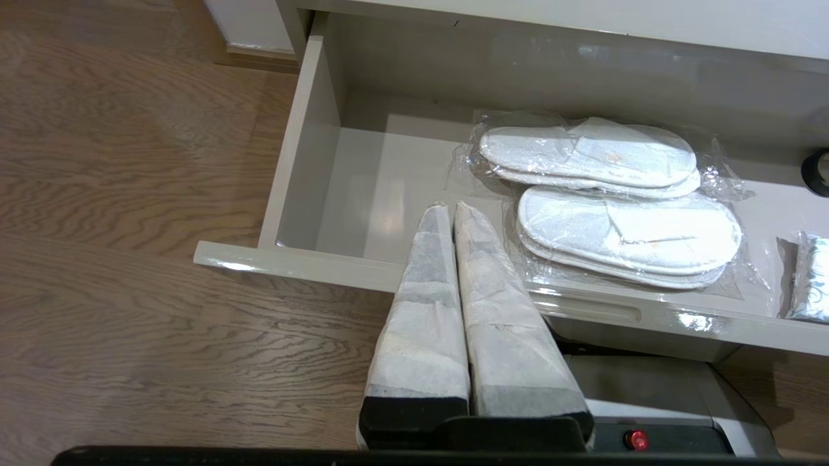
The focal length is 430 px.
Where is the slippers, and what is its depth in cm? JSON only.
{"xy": [622, 206], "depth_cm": 52.9}
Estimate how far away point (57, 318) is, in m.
0.92
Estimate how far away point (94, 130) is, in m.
1.04
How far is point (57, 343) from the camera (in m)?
0.91
